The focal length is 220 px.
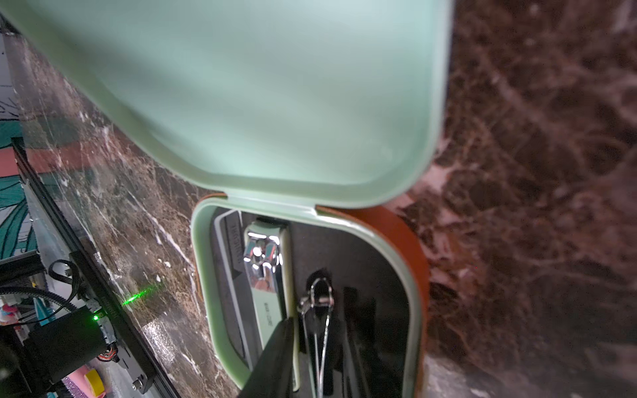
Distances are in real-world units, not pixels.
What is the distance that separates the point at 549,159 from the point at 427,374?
0.080 meters

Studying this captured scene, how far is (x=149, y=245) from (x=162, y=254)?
2.0 centimetres

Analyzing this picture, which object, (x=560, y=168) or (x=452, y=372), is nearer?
(x=560, y=168)

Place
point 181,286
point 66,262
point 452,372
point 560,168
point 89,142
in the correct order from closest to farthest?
point 560,168, point 452,372, point 181,286, point 89,142, point 66,262

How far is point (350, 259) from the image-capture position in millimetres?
81

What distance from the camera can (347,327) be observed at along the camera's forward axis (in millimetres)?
85

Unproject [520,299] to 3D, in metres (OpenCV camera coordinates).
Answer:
(0.061, 0.026, 0.066)

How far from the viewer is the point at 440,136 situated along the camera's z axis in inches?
2.59

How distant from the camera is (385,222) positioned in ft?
0.240

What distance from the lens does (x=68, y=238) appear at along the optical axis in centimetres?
32.7

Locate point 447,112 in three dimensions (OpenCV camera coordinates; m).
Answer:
(0.038, -0.024, 0.063)

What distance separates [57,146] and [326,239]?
1.120ft

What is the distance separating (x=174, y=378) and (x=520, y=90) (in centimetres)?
34.8

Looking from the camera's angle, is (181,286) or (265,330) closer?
(265,330)

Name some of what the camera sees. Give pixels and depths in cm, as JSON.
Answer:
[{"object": "mint-handled clipper", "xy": [266, 286], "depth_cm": 9.0}, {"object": "black insert", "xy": [344, 247], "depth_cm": 8.1}]

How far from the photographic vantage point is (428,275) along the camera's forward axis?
76mm

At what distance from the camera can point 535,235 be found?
6.1 centimetres

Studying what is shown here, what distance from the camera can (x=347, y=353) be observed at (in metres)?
0.076
